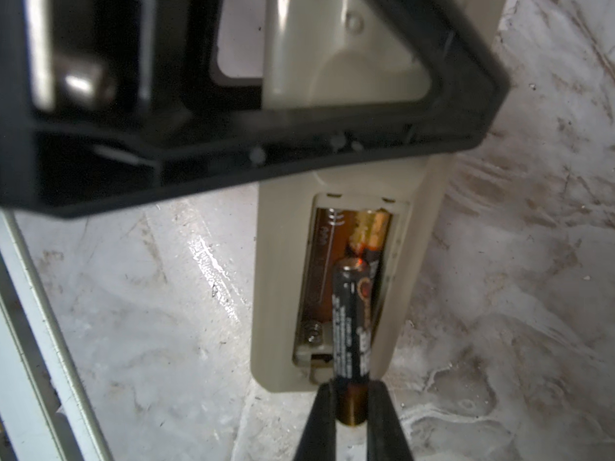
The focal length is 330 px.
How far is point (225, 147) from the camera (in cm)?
5.3
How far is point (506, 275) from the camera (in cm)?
18.0
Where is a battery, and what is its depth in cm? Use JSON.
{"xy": [351, 296], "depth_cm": 8.6}
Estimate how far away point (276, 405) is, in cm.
17.4
